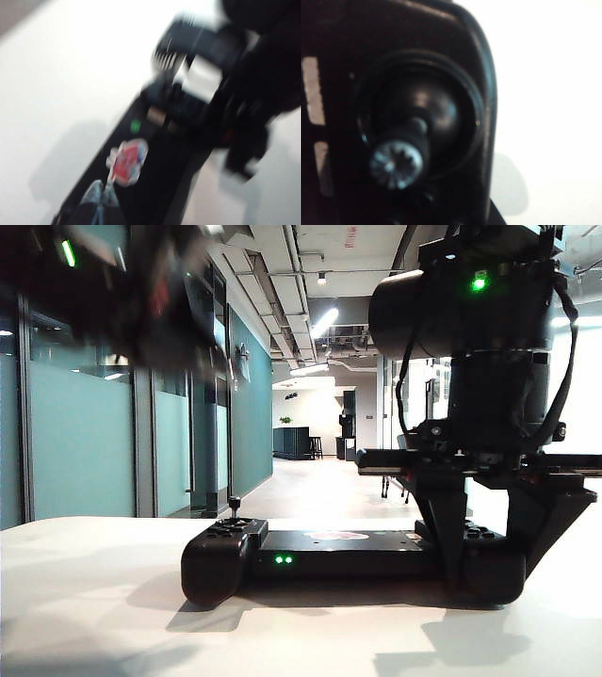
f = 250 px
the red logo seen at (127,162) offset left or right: 0.009 meters to the right.
